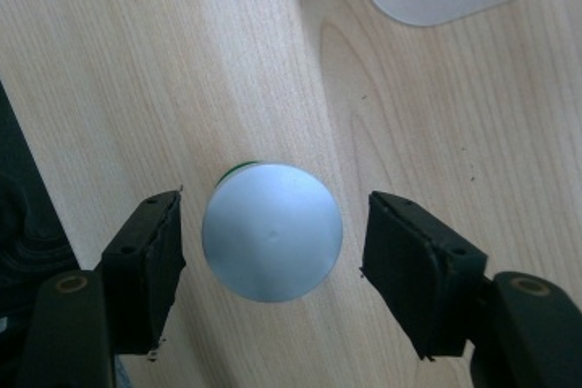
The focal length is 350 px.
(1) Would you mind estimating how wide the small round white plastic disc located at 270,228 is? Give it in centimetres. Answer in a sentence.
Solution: The small round white plastic disc located at 270,228 has a width of 3.9 cm.
